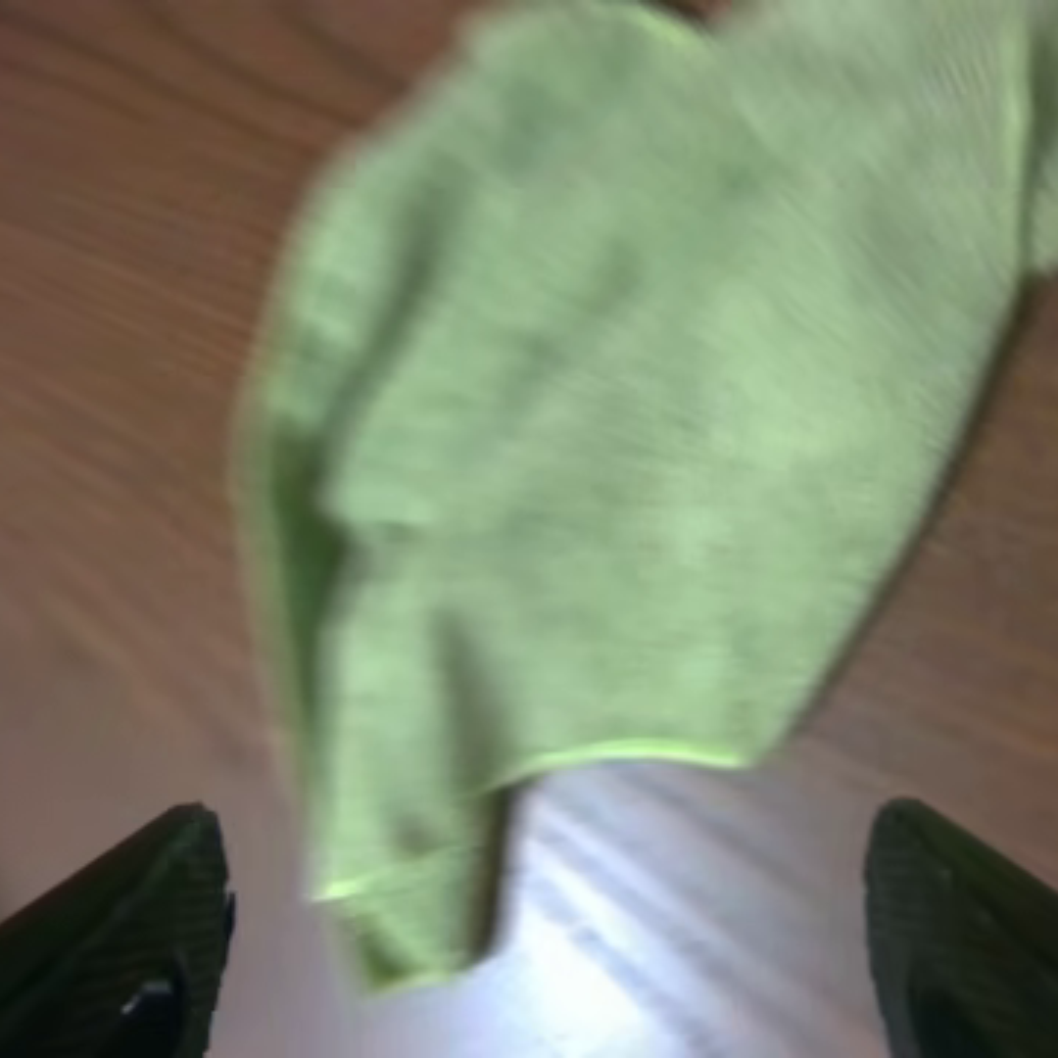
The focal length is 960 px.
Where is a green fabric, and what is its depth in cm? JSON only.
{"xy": [665, 263], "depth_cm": 23.2}
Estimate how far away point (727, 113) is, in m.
0.224
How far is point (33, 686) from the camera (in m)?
0.347
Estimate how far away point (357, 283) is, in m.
0.244
